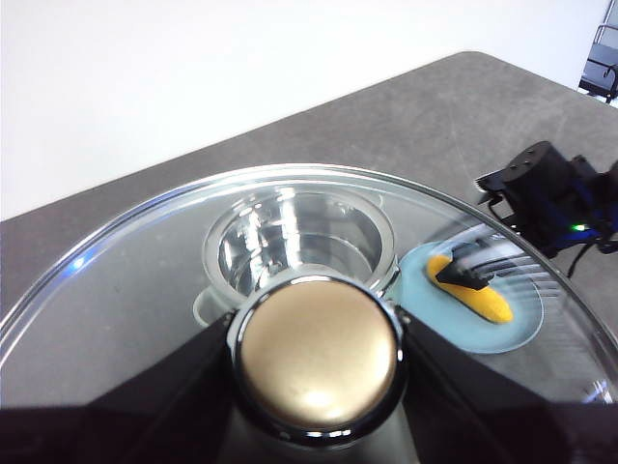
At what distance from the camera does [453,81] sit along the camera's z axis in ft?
3.487

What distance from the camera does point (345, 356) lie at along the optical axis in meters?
0.099

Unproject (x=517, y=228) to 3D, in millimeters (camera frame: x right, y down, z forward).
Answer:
(236, -5, 518)

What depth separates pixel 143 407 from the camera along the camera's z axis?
0.078 meters

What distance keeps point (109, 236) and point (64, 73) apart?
668 mm

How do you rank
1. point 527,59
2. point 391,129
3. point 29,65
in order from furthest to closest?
point 527,59
point 391,129
point 29,65

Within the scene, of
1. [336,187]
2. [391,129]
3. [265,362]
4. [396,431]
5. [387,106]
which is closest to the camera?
[265,362]

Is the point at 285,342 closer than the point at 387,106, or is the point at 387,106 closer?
the point at 285,342

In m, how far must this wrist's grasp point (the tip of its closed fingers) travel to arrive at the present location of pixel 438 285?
0.516

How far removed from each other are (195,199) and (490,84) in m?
1.014

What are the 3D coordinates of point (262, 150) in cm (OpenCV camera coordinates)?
(-11.2, -17.0, 90.5)

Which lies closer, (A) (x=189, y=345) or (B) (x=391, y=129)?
(A) (x=189, y=345)

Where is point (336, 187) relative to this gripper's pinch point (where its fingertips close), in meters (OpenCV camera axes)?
(0.010, -0.049, 0.083)

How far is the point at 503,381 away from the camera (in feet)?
0.286

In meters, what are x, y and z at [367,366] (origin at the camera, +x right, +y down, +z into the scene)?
(0.011, 0.030, 0.098)

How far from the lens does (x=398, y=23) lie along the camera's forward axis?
1.020 metres

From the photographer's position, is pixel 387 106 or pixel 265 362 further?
pixel 387 106

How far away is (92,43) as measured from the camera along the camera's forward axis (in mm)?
710

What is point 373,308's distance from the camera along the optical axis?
10.8cm

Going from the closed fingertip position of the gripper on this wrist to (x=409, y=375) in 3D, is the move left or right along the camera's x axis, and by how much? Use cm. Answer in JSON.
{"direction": "right", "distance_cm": 2.3}

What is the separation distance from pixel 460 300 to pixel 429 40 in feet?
2.512

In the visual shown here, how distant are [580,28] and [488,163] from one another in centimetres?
97.7

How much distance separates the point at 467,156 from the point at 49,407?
869 millimetres

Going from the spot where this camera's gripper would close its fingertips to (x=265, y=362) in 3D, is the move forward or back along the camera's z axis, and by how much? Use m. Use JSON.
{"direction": "back", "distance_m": 0.034}

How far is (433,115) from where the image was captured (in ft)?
3.147

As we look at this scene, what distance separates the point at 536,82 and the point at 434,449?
1131 millimetres

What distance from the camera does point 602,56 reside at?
1755 millimetres
